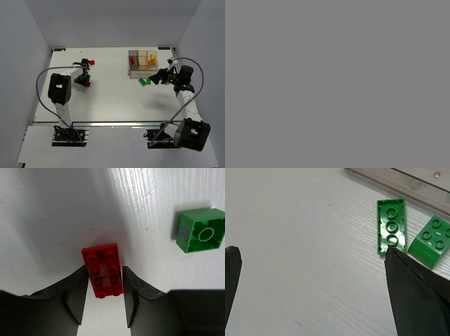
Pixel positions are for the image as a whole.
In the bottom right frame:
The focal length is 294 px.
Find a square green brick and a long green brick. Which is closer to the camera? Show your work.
Square green brick: at (434, 241), depth ≈ 30.2 cm
Long green brick: at (391, 226), depth ≈ 33.6 cm
Compare the depths: 30.2 < 33.6
Answer: square green brick
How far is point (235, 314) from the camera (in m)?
0.373
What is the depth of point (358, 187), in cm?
37.2
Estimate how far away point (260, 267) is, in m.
0.384
